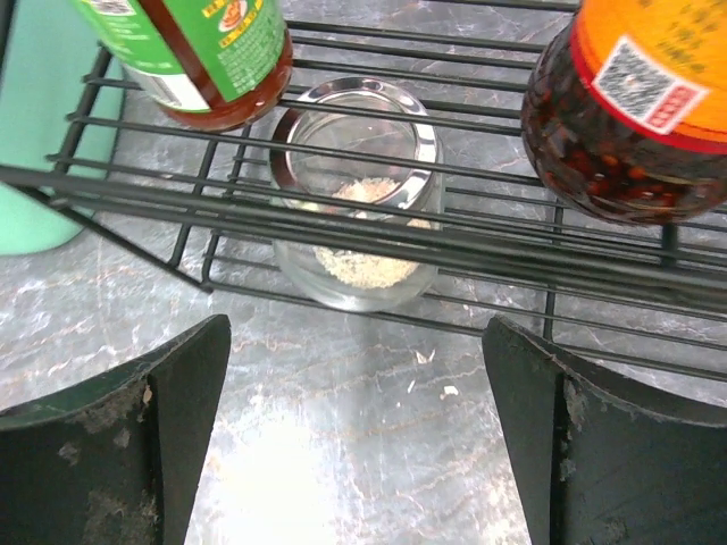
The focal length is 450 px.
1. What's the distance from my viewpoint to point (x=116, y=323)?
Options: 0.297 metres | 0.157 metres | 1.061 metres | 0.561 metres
0.297 metres
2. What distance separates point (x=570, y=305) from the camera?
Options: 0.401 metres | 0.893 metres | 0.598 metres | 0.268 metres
0.268 metres
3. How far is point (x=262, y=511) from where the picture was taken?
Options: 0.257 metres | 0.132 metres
0.257 metres
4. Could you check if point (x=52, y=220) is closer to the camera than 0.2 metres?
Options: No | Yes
No
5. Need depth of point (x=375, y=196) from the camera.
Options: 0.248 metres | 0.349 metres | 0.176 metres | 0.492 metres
0.176 metres
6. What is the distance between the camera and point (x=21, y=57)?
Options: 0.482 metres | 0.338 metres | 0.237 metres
0.237 metres
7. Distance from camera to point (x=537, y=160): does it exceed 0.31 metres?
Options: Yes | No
No
